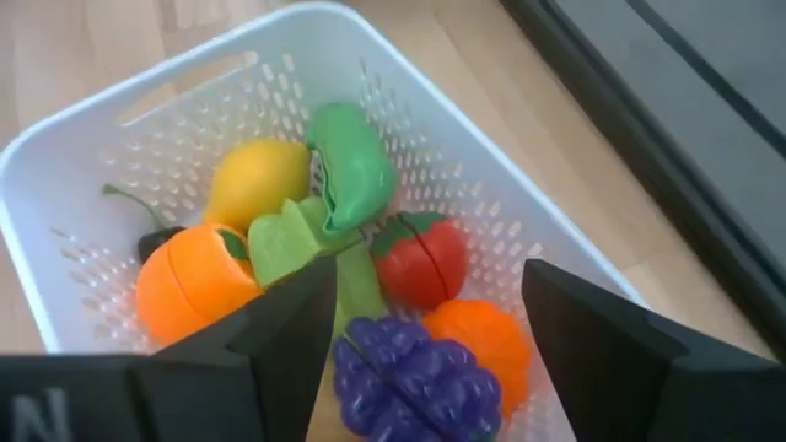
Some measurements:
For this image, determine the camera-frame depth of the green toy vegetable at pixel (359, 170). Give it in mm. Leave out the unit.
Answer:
164
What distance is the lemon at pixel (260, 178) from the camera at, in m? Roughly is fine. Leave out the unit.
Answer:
0.18
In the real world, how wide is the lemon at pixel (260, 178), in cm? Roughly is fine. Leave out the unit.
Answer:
4
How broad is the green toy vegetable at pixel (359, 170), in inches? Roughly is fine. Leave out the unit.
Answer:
1
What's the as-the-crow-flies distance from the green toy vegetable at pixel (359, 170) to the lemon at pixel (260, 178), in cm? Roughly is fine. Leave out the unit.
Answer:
5
